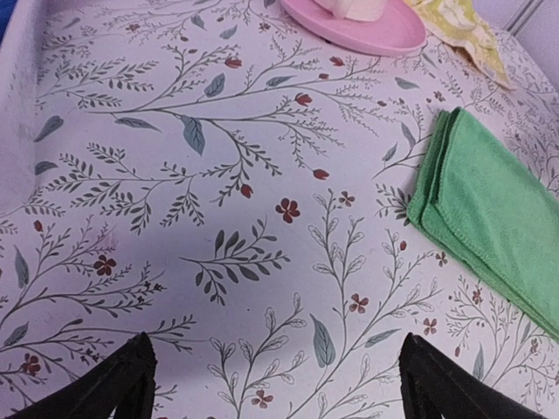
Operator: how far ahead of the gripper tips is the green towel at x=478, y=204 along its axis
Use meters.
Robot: 0.137 m
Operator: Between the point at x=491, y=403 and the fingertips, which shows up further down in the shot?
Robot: the point at x=491, y=403
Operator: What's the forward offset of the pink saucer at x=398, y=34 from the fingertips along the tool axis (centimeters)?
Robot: 32.0 cm
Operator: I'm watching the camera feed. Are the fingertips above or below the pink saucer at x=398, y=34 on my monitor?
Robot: below
